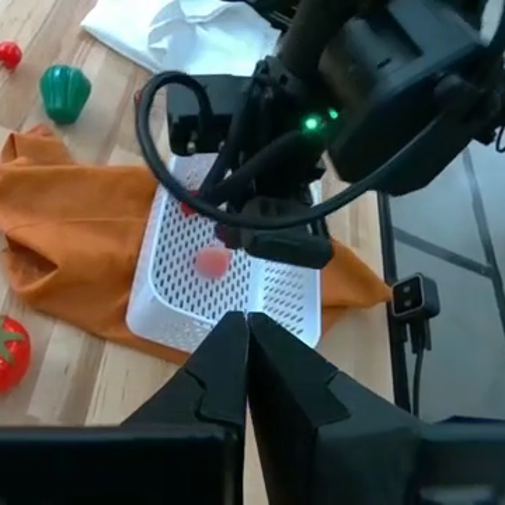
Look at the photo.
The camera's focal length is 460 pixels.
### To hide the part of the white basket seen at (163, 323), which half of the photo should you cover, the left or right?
left

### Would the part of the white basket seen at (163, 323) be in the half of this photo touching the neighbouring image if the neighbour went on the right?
no

